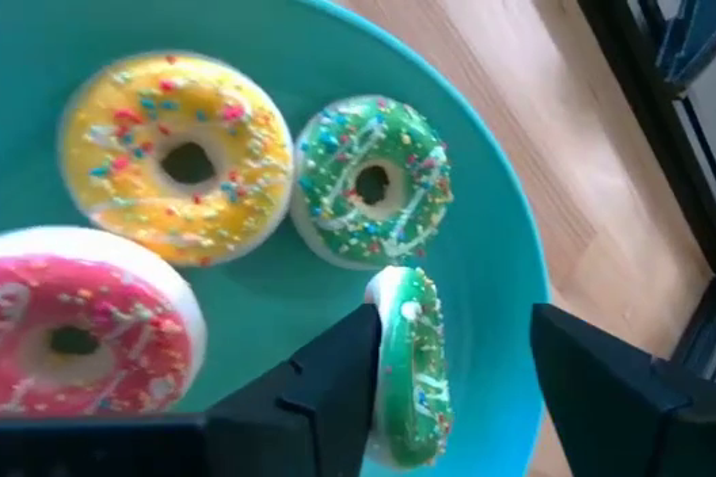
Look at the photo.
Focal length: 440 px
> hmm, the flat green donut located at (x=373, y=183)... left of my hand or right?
Left, that's it.
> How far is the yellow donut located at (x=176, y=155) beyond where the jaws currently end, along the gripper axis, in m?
The yellow donut located at (x=176, y=155) is 0.006 m ahead.
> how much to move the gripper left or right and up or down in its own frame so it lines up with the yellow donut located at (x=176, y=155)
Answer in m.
To center the yellow donut located at (x=176, y=155) on the tool axis, the gripper moves 0.067 m left and 0.040 m up.
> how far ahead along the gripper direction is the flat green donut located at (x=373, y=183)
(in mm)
Roughly 29 mm.
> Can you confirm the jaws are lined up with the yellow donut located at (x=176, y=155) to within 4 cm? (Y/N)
N
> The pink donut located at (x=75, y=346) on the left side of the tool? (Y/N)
Y
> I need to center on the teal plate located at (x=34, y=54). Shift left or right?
My answer: left.
